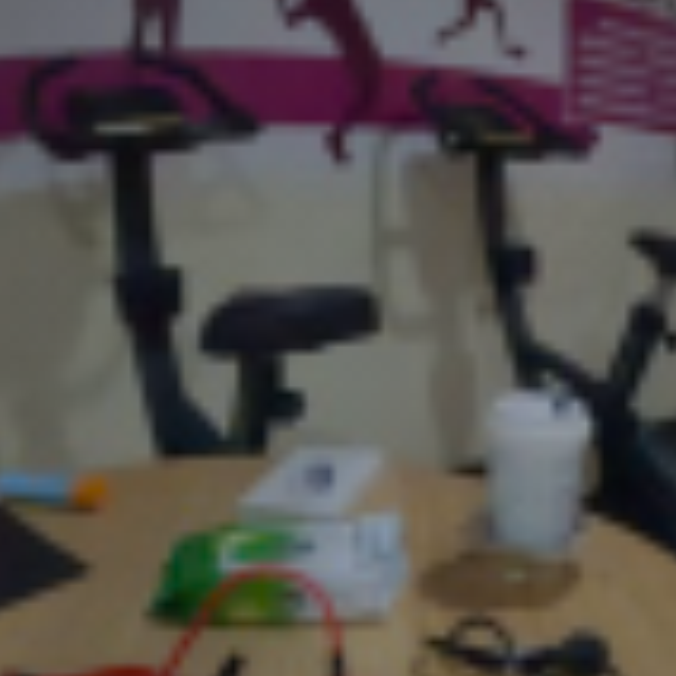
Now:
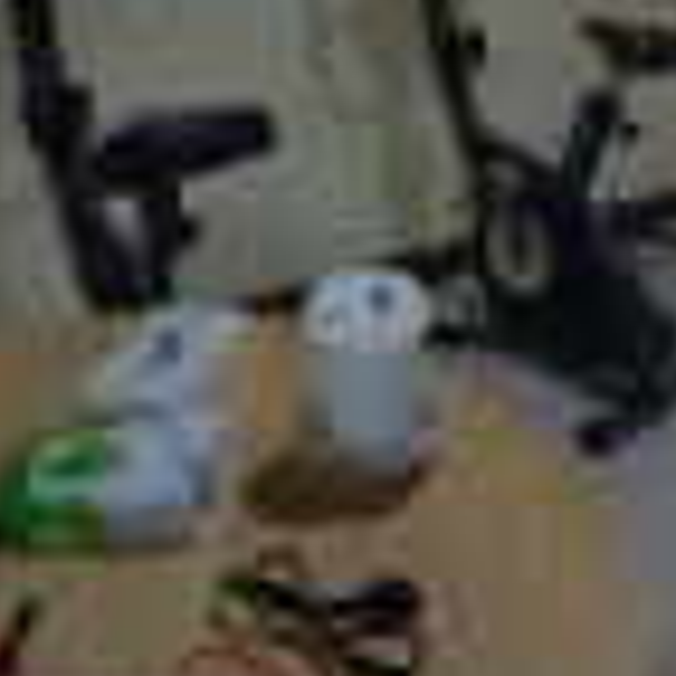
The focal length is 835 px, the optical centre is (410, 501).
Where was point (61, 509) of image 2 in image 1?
[254, 583]
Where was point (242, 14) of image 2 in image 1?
[313, 222]
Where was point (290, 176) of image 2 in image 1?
[345, 387]
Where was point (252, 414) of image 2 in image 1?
[407, 531]
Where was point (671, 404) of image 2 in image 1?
out of view
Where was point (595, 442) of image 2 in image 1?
hidden
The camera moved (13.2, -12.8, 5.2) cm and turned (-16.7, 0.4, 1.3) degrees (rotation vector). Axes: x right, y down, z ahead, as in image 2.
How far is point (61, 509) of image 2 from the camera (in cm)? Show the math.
Same point in image 1: (254, 583)
Lens distortion: too large to triangulate
Depth ≈ 58.8 cm
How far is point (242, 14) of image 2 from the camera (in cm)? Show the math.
Same point in image 1: (313, 222)
Lens distortion: too large to triangulate
Depth ≈ 198.6 cm
